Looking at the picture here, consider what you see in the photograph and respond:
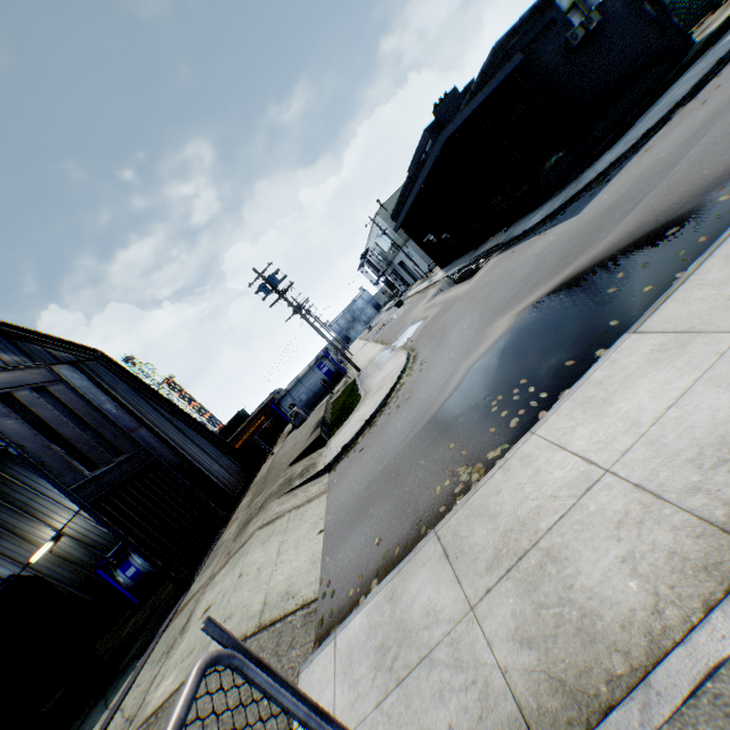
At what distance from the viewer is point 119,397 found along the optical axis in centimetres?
1822

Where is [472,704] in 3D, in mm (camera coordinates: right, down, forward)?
(844, 2657, 2857)

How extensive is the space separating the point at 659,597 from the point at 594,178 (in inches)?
613

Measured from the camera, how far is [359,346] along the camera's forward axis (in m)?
46.2

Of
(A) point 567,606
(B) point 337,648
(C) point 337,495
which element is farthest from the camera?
(C) point 337,495

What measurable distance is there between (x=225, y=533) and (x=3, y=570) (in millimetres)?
17063

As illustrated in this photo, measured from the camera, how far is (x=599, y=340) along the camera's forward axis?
5656 millimetres

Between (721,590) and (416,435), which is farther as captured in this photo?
(416,435)

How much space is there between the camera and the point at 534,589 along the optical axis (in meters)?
3.18

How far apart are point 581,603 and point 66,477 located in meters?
15.0

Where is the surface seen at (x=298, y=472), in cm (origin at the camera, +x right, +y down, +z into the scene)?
(-253, 409, 1384)

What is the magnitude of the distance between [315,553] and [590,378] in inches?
254

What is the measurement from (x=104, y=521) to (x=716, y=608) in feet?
48.8

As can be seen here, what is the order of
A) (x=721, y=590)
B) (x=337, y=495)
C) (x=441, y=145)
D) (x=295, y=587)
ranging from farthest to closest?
(x=441, y=145) → (x=337, y=495) → (x=295, y=587) → (x=721, y=590)

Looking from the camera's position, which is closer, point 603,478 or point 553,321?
point 603,478

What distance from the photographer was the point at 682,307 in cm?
441

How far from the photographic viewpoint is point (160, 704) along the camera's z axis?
650 cm

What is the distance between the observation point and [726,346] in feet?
11.5

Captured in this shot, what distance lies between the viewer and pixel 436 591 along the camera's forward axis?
4.07m

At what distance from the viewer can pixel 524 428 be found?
5465 millimetres

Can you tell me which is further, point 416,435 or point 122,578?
point 122,578

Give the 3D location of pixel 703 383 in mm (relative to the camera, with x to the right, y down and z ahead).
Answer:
(3149, 175, 3398)

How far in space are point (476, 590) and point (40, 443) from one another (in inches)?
591
